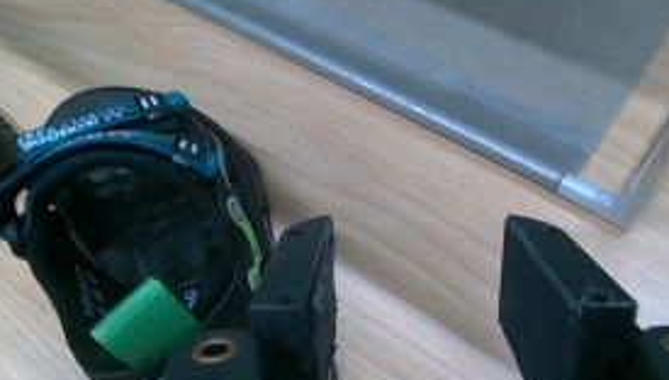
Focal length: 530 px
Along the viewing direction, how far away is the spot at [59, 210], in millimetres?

191 mm

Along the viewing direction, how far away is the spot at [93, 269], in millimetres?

200 mm

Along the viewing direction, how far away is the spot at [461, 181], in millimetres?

250 mm

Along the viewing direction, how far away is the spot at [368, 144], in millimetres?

270 mm

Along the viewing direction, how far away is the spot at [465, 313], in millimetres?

216 mm

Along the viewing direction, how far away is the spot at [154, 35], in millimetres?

337 mm

